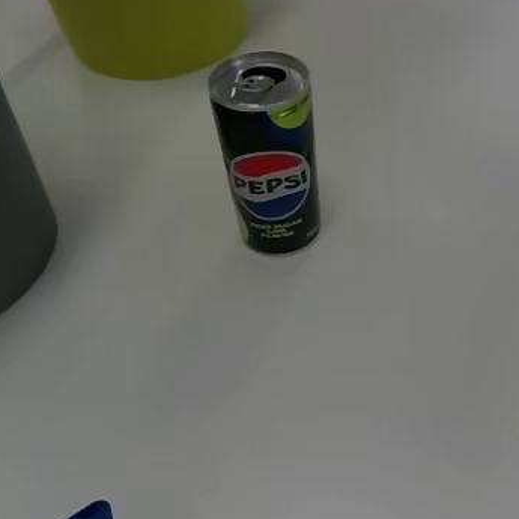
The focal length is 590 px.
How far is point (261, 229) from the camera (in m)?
0.349
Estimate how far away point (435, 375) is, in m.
0.318
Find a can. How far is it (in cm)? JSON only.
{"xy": [264, 119], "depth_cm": 28.9}
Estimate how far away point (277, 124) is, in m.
0.293
